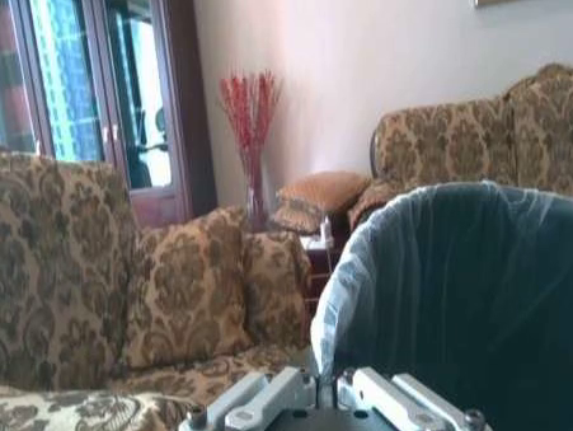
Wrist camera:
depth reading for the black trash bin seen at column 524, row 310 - 0.23 m
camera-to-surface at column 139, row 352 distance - 1.30 m
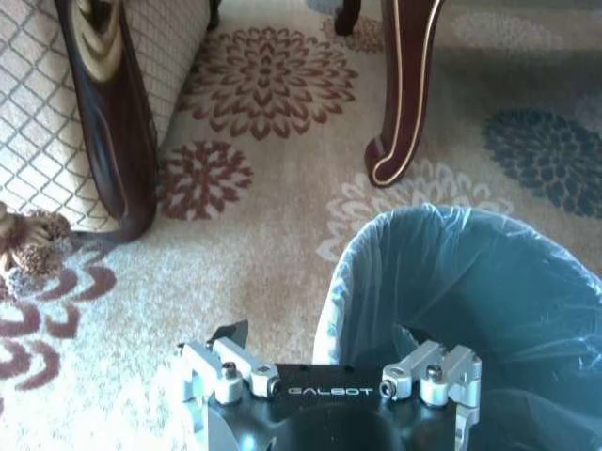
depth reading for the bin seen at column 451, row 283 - 0.28 m
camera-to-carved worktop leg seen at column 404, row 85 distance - 0.56 m
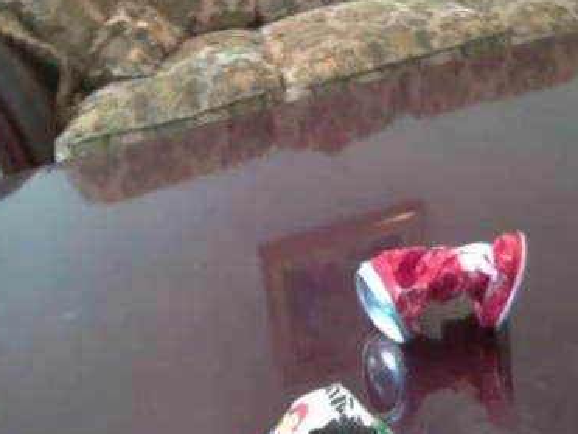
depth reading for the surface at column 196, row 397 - 0.35 m
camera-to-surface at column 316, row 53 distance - 1.25 m
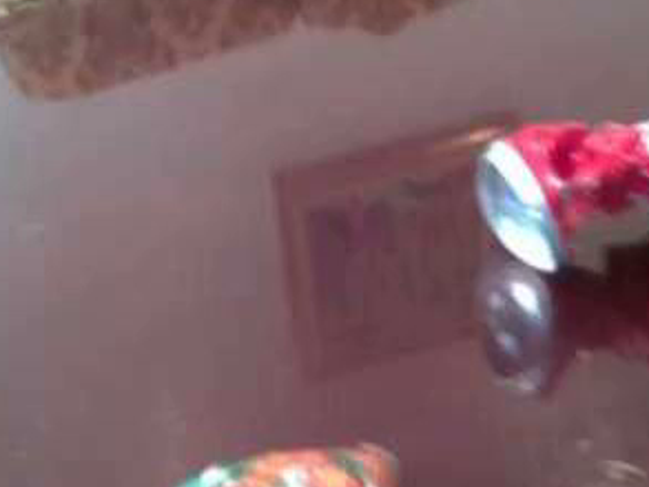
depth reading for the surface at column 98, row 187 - 0.46 m
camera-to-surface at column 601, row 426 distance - 0.27 m
